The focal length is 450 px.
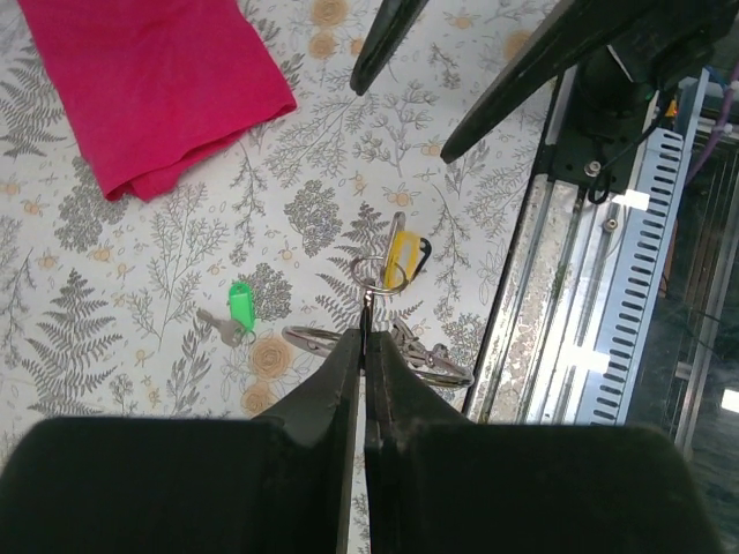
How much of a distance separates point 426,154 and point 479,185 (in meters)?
0.059

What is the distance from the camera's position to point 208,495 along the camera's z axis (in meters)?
0.030

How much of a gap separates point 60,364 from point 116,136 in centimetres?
22.8

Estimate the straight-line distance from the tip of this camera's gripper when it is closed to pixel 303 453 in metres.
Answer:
0.106

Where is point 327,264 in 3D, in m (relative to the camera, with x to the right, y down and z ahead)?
(-0.042, -0.017, 0.424)

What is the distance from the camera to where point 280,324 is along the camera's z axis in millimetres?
420

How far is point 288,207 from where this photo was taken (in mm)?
435

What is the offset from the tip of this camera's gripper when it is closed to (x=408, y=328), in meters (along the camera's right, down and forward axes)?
(0.036, 0.022, 0.259)

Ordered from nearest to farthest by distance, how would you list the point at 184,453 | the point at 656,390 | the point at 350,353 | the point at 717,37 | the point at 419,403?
the point at 184,453 < the point at 419,403 < the point at 350,353 < the point at 717,37 < the point at 656,390

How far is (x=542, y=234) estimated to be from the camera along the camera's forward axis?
16.22 inches

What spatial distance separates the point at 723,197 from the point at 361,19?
414 millimetres

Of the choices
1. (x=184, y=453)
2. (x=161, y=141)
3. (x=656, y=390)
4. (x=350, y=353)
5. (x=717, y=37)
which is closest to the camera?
(x=184, y=453)

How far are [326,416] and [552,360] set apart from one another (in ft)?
1.190

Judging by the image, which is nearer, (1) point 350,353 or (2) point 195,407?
(1) point 350,353

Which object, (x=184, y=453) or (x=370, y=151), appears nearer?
(x=184, y=453)

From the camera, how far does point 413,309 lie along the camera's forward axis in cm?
41.2

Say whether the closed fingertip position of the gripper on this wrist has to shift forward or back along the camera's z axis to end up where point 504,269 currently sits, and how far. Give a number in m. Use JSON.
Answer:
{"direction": "forward", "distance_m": 0.266}

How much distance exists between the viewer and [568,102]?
42.3 cm

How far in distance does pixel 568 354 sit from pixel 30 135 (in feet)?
1.916

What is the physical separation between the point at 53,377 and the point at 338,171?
0.342 meters

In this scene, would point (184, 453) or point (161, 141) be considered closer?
point (184, 453)

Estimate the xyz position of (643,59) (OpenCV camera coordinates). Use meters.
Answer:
(0.190, -0.157, 0.310)

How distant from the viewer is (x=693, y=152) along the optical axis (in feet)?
1.357

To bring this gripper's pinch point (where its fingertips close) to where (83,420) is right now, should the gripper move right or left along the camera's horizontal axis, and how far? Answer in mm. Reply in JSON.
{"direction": "left", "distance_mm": 18}

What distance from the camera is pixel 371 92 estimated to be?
446 millimetres

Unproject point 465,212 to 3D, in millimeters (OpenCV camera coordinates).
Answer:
(87, -66, 420)

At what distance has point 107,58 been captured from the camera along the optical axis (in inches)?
17.87
